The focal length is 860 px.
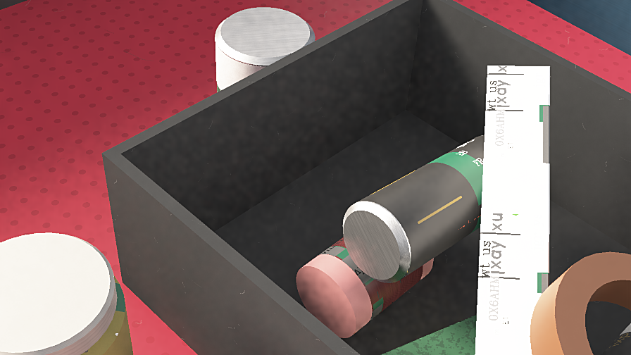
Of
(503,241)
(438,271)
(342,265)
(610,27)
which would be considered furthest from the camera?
(610,27)

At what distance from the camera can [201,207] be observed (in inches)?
23.79

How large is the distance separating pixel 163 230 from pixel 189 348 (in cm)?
9.9

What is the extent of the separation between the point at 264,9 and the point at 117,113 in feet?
0.543

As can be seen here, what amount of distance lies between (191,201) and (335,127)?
0.473 feet

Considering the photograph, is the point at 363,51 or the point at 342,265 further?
the point at 363,51

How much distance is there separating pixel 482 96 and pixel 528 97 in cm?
15.2

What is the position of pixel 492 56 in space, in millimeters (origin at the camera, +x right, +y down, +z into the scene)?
(133, -91, 649)

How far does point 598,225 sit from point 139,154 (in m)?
0.348

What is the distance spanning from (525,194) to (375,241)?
9.1 centimetres

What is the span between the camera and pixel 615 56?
2.723ft

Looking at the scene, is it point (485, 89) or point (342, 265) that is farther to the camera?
point (485, 89)

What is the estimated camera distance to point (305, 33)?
0.637 metres

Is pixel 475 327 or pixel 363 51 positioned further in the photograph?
pixel 363 51

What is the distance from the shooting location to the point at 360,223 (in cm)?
51.3

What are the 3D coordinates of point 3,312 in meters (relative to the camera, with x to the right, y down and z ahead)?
(-0.147, 0.063, 0.405)

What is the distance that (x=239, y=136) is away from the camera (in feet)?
1.948

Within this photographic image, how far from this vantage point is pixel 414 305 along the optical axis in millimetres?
592

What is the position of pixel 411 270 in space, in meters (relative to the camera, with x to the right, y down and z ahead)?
(0.057, 0.055, 0.510)

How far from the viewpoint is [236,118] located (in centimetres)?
58.0

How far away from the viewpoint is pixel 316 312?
570 mm

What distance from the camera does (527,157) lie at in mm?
506

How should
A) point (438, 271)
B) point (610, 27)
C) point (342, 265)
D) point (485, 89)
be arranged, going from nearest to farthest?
point (342, 265) < point (438, 271) < point (485, 89) < point (610, 27)
